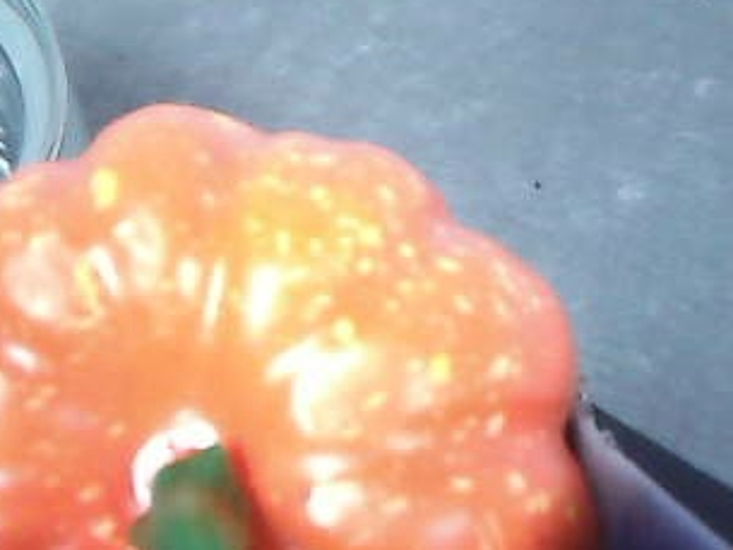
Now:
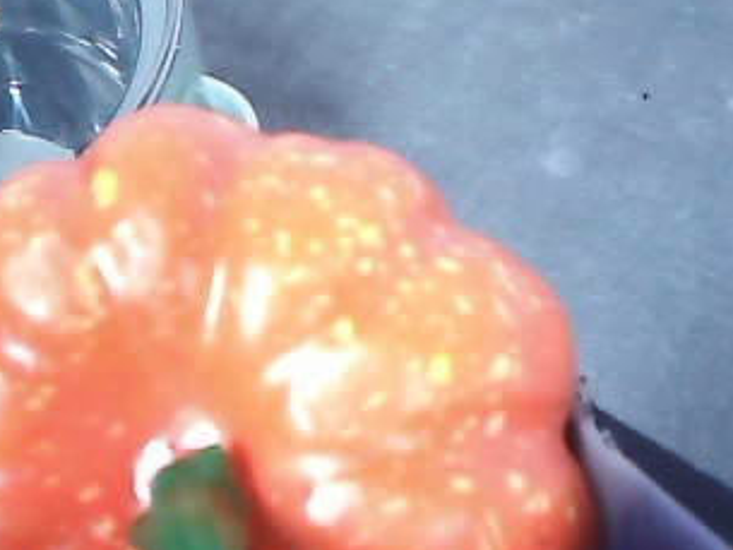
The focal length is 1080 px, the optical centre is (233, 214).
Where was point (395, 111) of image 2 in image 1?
hidden
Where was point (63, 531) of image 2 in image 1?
moved
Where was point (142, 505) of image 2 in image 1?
moved
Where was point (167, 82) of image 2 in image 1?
hidden
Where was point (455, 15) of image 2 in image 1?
[351, 100]
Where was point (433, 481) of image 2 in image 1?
moved
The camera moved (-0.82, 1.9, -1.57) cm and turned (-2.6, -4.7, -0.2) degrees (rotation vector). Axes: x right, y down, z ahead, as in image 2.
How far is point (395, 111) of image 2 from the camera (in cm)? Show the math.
Same point in image 1: hidden, so can't triangulate
Estimated depth ~ 51.4 cm
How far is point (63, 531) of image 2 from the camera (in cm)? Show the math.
Same point in image 1: it moved, so can't triangulate
Estimated depth ~ 11.4 cm
